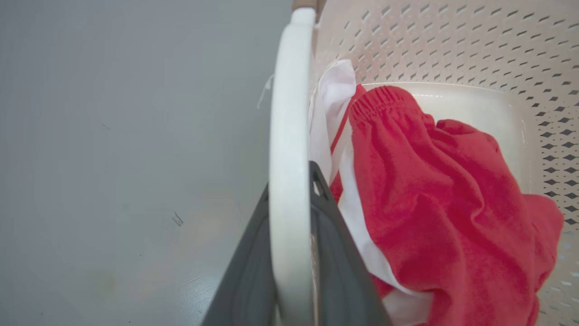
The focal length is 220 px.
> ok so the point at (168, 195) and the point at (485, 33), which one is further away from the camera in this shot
The point at (168, 195).
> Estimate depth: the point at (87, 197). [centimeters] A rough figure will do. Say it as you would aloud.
Thirty-five centimetres.
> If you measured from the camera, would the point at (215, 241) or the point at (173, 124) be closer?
The point at (215, 241).
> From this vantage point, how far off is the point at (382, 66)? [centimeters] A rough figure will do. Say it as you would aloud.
Twenty centimetres.
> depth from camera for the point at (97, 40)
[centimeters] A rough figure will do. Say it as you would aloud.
Thirty-nine centimetres.
